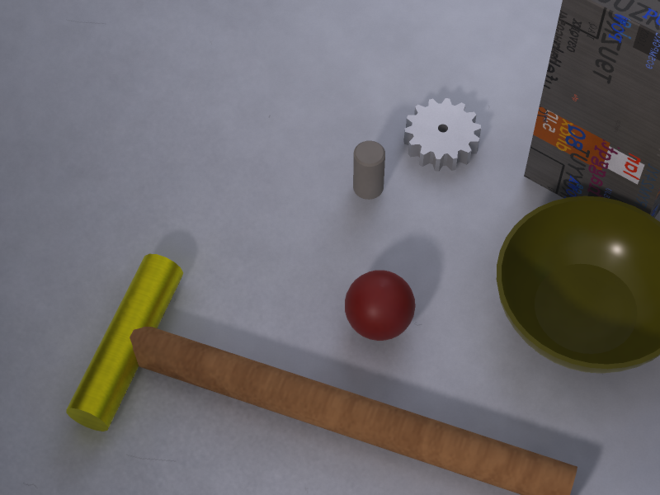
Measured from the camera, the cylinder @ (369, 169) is 80.1 centimeters away.
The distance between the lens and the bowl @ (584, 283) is 79.3 centimeters.
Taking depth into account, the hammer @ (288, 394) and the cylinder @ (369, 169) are 15.8 centimeters apart.
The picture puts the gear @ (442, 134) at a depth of 84.1 centimeters.
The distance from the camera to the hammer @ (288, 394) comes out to 73.3 centimeters.
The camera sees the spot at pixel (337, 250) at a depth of 81.2 centimeters.
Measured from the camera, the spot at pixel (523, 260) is 78.7 centimeters away.
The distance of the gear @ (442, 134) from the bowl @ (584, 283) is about 13.7 centimeters.
